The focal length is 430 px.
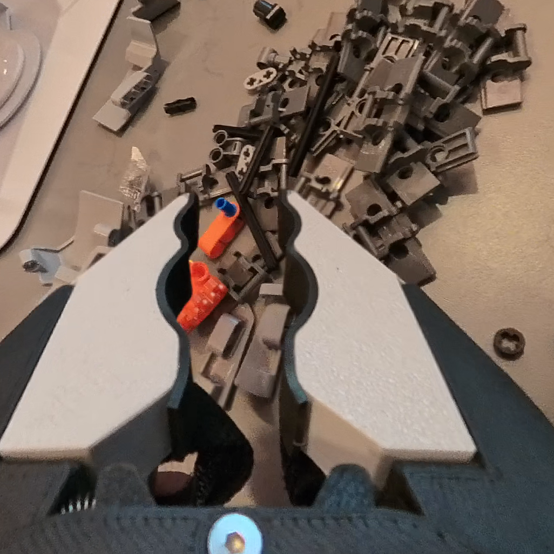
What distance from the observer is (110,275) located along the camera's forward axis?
0.094 m

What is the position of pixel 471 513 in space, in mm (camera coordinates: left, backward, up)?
(-24, -61, -30)

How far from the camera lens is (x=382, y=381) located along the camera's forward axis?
7.6cm

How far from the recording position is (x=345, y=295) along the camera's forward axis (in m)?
0.094

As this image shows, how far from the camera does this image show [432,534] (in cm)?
5.5

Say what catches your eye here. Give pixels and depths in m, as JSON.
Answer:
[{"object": "blue pin", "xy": [225, 206], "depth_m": 0.161}]

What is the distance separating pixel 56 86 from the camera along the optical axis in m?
0.245

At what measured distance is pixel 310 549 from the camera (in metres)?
0.052

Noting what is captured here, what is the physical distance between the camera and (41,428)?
65 millimetres

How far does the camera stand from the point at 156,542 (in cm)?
5.1
